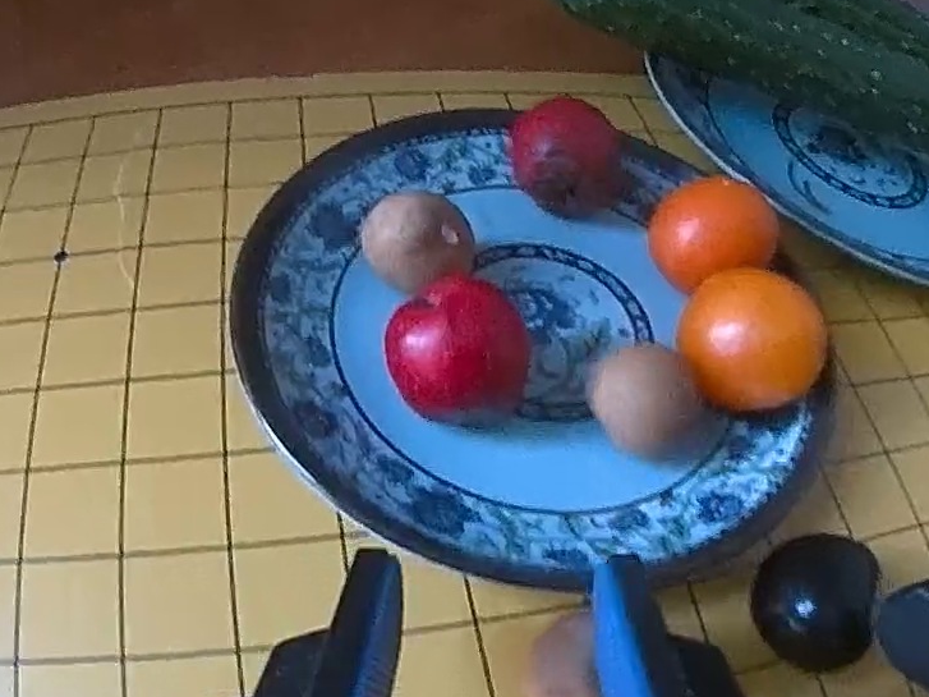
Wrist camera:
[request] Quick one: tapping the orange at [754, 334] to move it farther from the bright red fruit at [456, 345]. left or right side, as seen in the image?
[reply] left
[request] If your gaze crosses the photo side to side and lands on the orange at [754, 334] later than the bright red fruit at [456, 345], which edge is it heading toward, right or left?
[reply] right
